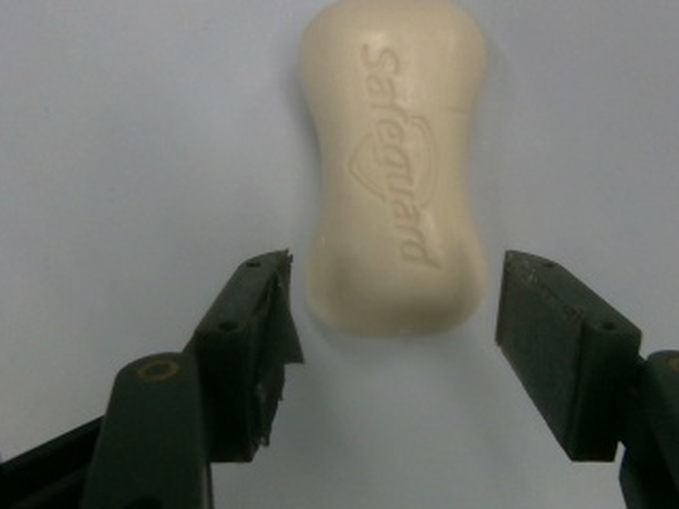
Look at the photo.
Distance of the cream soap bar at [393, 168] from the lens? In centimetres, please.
12.0 cm

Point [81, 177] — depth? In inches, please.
6.1 in

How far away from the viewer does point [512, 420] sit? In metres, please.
0.162 m

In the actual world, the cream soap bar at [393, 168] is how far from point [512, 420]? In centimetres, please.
10.4 cm

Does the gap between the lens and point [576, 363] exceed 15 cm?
no

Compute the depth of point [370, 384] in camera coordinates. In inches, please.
6.3 in

